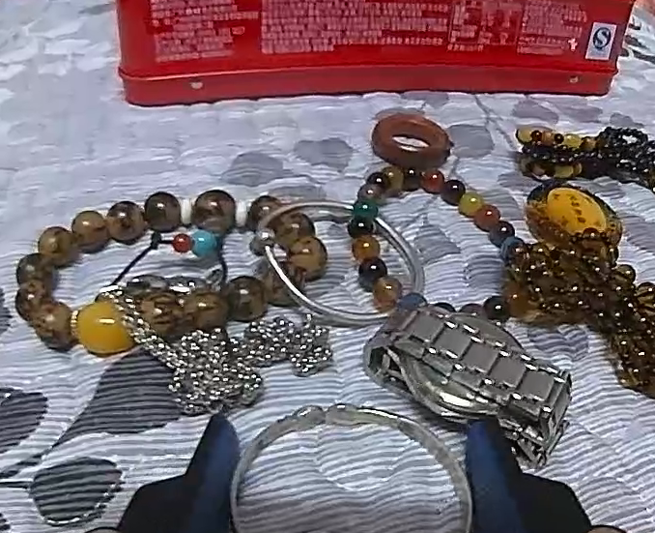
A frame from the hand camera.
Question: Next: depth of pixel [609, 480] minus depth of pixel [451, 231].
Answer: -6.6 cm

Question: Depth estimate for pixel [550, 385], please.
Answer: 12.2 cm

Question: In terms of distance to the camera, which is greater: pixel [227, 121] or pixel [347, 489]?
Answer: pixel [227, 121]

